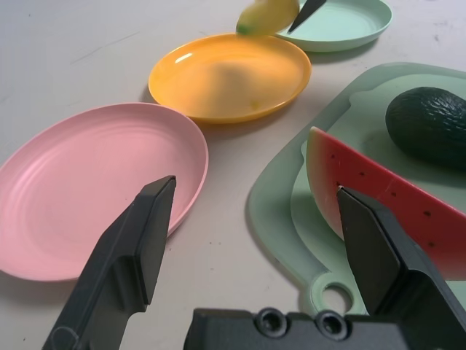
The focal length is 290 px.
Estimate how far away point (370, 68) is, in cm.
36.2
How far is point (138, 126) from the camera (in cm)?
30.6
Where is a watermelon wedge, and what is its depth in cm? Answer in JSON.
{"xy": [432, 222], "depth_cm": 14.7}
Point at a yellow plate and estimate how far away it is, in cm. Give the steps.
Pixel: (226, 78)
Edge pixels: (149, 78), (309, 78)
Apparent size = 309 − 149 = 160 px
Physical size ≈ 19.1 cm
Depth = focal length × physical size ÷ apparent size = 290 × 19.1 ÷ 160 = 34.6 cm
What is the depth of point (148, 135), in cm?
29.8
